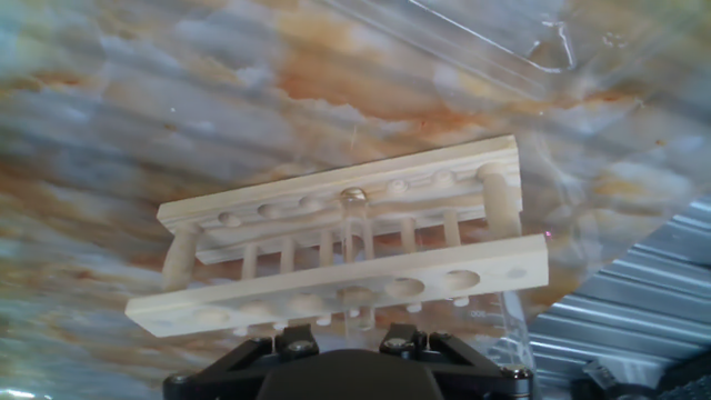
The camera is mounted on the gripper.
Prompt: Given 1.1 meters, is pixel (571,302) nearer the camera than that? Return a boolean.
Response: True

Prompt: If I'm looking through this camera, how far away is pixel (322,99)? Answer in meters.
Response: 0.276 meters

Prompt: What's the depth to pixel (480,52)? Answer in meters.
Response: 0.254 meters

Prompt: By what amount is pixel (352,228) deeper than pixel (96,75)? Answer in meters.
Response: 0.044 meters

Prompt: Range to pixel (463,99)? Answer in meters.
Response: 0.277 meters

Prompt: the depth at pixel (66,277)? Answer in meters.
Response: 0.423 meters

